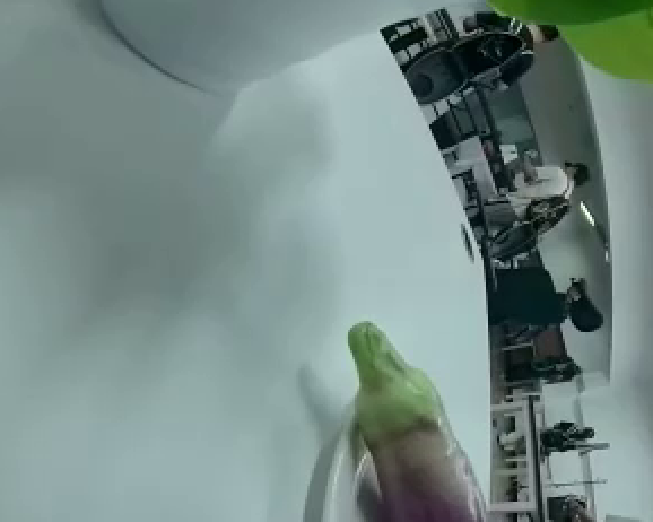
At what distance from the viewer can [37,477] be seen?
4.7cm

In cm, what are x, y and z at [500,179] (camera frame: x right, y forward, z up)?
(166.2, 325.5, 87.1)

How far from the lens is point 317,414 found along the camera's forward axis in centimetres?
12.2

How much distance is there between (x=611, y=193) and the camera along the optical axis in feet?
11.80

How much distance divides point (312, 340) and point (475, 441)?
0.905 ft

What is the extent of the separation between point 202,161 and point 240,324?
5.9 centimetres

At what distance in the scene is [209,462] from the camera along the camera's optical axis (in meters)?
0.08

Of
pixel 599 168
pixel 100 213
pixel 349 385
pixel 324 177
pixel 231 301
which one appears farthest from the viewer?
pixel 599 168

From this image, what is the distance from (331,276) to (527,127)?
507.6 centimetres

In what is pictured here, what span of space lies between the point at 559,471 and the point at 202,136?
6.39 m

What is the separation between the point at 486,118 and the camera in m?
4.02

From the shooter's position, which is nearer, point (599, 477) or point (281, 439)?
point (281, 439)

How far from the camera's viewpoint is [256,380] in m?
0.10

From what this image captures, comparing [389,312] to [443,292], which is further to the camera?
[443,292]

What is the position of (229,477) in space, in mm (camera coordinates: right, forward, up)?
(-29, 81, -60)

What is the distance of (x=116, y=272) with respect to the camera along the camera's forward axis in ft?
0.27

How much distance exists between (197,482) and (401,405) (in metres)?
0.07

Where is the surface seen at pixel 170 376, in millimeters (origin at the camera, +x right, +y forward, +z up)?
(-41, 82, -28)

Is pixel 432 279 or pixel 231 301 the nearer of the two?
pixel 231 301

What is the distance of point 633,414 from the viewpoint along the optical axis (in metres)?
3.90

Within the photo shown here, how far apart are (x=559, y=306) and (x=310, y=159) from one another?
1.79m

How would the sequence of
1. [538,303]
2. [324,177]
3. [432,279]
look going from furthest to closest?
[538,303]
[432,279]
[324,177]

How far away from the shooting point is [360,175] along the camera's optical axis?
241mm
